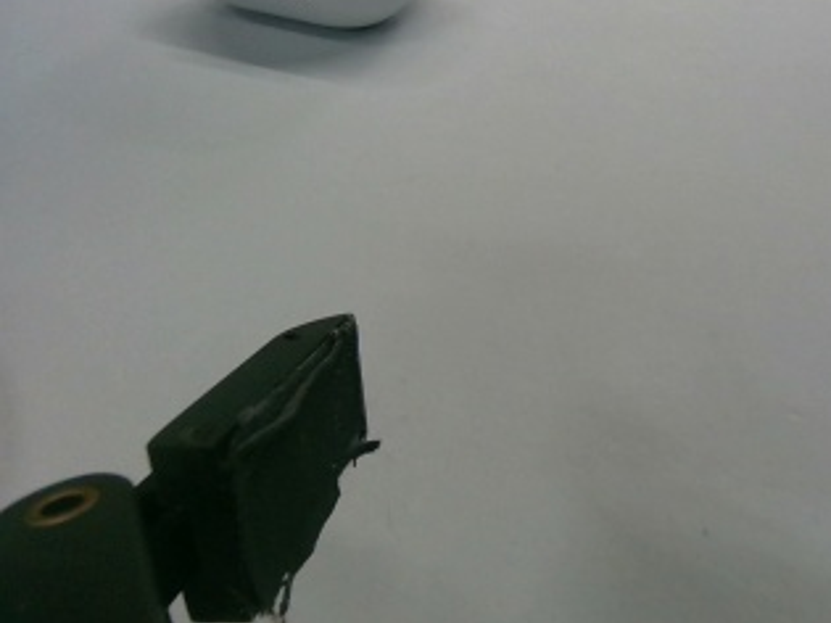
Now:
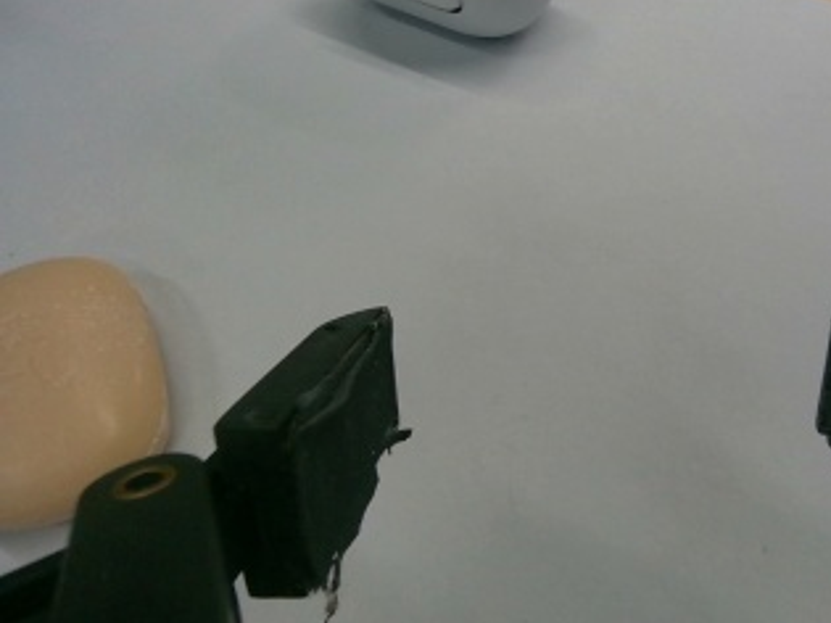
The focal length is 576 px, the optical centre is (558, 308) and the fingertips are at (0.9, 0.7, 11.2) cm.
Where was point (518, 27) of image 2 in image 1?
[386, 14]
